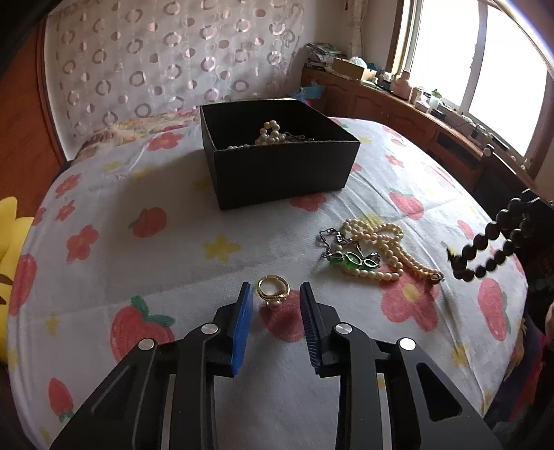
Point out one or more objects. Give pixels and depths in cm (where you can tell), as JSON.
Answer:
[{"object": "flowered bedspread", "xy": [173, 249], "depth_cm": 14.5}, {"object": "black box", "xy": [277, 163], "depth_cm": 15.4}, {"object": "gold ring", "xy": [273, 289]}, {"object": "pearl string", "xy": [270, 133]}, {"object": "green-stone pendant", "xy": [356, 261], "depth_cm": 14.9}]

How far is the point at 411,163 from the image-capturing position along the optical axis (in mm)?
289

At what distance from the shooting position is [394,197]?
0.21 metres

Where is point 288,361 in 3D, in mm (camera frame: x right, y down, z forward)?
(7, 71, 105)

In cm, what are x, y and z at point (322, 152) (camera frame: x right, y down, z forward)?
(3.8, -6.8, 16.2)

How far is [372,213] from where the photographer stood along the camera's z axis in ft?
0.63

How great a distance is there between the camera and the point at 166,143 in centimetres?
24.9

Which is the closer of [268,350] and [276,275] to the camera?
[268,350]

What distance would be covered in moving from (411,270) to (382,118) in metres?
1.50

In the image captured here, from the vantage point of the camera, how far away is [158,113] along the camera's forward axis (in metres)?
1.47

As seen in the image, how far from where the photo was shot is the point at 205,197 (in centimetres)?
18.3

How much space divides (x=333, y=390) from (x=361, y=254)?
0.10 metres

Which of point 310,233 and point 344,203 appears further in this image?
point 344,203

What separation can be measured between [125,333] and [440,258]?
0.881ft

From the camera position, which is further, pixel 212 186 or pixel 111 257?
pixel 212 186

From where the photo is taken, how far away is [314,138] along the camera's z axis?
22.5 centimetres

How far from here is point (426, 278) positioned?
14.6cm

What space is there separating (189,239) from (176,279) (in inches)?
1.35
